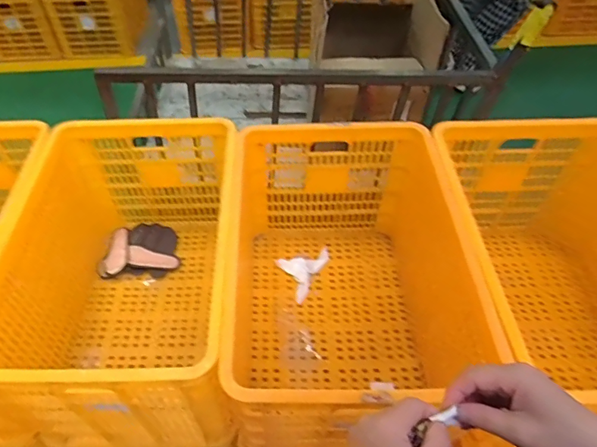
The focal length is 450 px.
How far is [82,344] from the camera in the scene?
103.6 cm

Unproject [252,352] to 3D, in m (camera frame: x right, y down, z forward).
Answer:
(-0.107, 0.298, 1.043)

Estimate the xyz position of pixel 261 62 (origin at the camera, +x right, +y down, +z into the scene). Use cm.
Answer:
(-17.1, -73.4, 206.2)

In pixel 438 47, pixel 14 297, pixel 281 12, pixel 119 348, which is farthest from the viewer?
pixel 281 12

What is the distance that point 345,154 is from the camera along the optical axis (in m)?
1.065

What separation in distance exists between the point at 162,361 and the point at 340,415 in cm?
50.7

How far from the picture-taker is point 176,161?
1.125 meters

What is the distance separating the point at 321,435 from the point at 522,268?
0.766 m

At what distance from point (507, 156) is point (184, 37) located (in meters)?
1.926

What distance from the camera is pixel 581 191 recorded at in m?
1.195

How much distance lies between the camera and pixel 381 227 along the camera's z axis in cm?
127.4

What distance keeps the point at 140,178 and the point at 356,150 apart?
0.543 metres

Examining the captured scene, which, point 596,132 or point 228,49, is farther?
point 228,49

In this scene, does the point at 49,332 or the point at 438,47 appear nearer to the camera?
the point at 49,332

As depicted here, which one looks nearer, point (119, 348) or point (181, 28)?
point (119, 348)

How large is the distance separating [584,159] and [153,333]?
1.108 m

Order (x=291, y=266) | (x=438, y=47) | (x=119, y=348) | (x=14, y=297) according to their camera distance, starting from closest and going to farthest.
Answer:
(x=14, y=297), (x=119, y=348), (x=291, y=266), (x=438, y=47)

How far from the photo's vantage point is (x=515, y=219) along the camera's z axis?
128.1 centimetres

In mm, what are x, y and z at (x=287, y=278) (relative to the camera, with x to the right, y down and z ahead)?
(-29, 143, 1177)

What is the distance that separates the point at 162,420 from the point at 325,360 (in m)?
0.389

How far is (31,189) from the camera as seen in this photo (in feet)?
2.840

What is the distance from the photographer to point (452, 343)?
2.916ft

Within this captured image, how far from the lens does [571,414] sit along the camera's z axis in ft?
1.174
